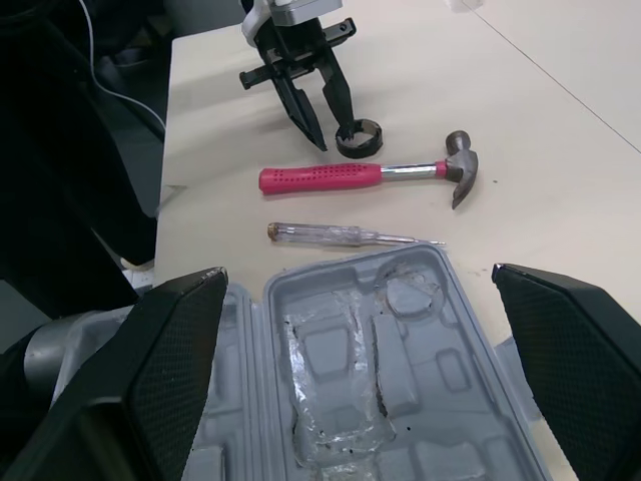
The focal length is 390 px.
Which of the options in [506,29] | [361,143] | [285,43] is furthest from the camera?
[506,29]

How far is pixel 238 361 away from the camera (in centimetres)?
23.8

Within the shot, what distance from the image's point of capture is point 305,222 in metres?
0.315

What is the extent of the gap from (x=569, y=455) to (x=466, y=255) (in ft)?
0.696

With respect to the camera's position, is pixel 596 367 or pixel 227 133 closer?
pixel 596 367

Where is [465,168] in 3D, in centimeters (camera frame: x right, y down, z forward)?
(10.9, -5.7, 30.4)

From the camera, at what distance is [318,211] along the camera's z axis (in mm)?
321

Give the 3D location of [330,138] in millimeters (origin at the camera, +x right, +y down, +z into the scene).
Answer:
(6, -99, 377)

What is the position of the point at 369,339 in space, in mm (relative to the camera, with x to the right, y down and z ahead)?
(27, 58, 237)

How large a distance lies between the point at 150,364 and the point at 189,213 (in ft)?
0.972

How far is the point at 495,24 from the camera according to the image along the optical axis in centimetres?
48.4

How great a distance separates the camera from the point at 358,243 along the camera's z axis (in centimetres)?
29.0

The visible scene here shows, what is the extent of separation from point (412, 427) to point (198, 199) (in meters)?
0.253

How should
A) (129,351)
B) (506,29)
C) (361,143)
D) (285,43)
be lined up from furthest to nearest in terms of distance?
(506,29) → (361,143) → (285,43) → (129,351)

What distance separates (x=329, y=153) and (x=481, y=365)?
0.741 ft

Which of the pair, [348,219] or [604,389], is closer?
[604,389]

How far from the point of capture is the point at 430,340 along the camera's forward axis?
0.229m

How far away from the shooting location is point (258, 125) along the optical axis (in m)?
0.407

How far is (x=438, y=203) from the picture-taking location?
31.0cm

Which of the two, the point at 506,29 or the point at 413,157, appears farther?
the point at 506,29

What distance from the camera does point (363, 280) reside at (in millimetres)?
261

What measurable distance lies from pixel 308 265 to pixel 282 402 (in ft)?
0.286

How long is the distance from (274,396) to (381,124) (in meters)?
0.271
